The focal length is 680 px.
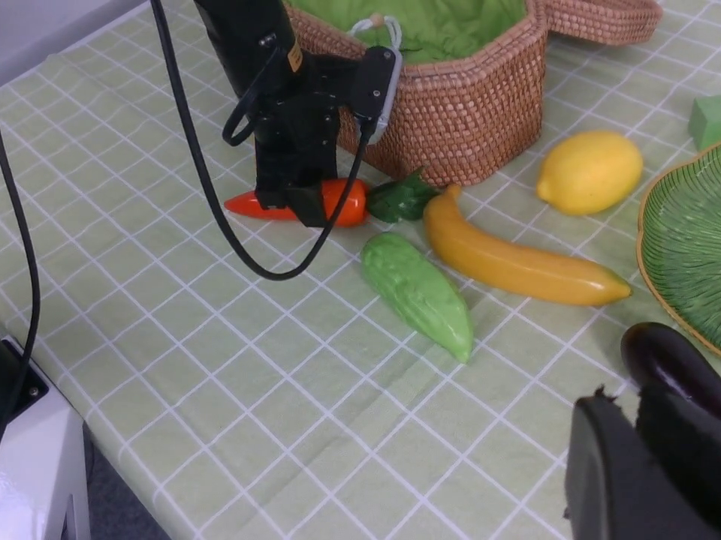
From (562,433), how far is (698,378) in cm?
9.3

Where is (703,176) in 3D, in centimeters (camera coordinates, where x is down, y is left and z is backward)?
(-7.7, -28.1, -56.4)

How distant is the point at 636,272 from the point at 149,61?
0.667m

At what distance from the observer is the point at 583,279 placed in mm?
517

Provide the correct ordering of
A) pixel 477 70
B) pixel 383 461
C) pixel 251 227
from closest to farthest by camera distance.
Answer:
pixel 383 461
pixel 477 70
pixel 251 227

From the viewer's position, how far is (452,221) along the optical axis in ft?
1.887

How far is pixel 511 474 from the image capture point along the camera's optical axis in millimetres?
453

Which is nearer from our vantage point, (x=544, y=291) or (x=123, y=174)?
(x=544, y=291)

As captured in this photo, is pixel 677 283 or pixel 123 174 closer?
pixel 677 283

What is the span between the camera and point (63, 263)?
0.659 m

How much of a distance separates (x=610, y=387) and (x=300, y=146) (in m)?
0.286

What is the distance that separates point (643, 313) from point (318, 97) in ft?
0.961

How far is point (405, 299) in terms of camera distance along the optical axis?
1.703 feet

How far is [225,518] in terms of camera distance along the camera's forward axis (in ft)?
1.518

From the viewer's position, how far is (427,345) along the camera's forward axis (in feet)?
1.742

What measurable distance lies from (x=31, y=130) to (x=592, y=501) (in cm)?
88.4

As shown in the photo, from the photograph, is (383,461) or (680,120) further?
(680,120)

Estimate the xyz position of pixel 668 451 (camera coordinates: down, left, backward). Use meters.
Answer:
(0.025, -0.042, -0.093)

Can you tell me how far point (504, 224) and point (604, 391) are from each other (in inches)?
7.10

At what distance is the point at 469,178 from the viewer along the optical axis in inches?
24.84

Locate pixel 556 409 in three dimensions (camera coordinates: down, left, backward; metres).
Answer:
(0.099, -0.138, -0.479)

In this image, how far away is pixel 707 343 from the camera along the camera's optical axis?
45.5cm

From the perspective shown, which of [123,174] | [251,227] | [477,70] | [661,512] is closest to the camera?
[661,512]
